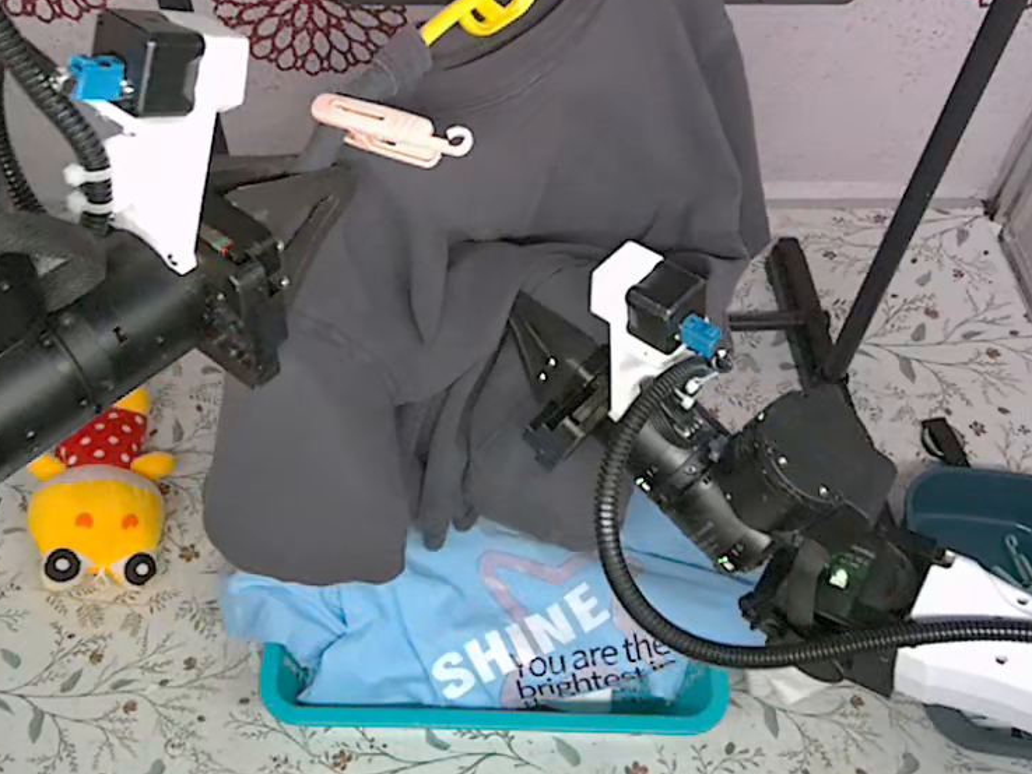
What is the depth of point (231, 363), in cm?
41.8
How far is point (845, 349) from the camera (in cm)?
101.3
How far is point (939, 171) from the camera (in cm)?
82.2
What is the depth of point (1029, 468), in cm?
101.8
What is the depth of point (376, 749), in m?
0.849
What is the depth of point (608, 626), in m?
0.780
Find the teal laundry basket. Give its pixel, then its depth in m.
(699, 720), 0.763 m
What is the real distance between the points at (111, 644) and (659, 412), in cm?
59.8
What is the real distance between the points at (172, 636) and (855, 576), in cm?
61.3
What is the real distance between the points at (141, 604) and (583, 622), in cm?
40.3
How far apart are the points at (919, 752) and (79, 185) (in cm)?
80.5
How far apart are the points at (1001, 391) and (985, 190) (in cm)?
31.9
